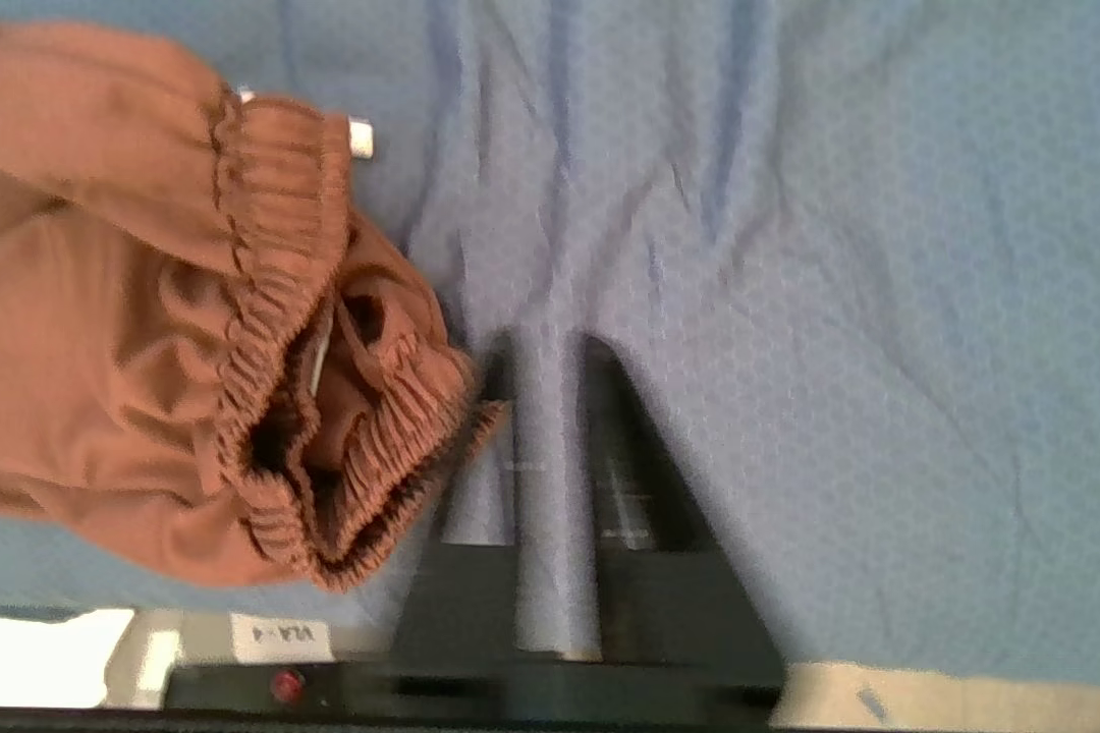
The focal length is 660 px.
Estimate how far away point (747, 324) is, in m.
0.247
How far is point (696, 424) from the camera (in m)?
0.252
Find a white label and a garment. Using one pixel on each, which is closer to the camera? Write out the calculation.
White label: at (272, 639), depth ≈ 66.5 cm
Garment: at (150, 368), depth ≈ 24.3 cm
Depths: 24.3 < 66.5
Closer: garment
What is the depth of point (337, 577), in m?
0.234
